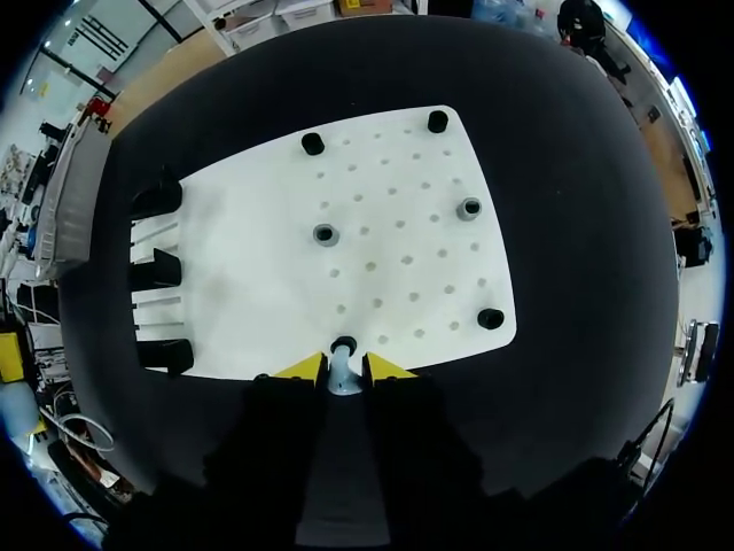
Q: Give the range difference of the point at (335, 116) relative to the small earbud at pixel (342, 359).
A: The offset in depth of the point at (335, 116) relative to the small earbud at pixel (342, 359) is 4.6 centimeters.
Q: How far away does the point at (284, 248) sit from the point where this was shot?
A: Relative to the camera, the point at (284, 248) sits at a depth of 13.8 centimeters.
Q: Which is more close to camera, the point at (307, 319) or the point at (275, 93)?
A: In this photo, of the point at (307, 319) and the point at (275, 93), the one closer to the camera is the point at (307, 319).
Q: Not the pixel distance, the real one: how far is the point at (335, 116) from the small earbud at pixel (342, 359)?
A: Straight-line distance, the point at (335, 116) to the small earbud at pixel (342, 359): 15.4 centimeters.
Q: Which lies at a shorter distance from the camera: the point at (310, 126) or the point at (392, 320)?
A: Comparing how far the point at (310, 126) and the point at (392, 320) are from the camera, the nearer is the point at (392, 320).
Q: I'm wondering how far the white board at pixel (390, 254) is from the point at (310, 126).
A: The Euclidean distance from the point at (310, 126) to the white board at pixel (390, 254) measures 10.7 centimeters.
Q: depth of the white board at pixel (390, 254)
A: Measured from the camera, the white board at pixel (390, 254) is 12.9 centimeters away.
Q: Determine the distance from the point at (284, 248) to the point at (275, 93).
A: The segment joining the point at (284, 248) and the point at (275, 93) has a length of 13.9 centimeters.
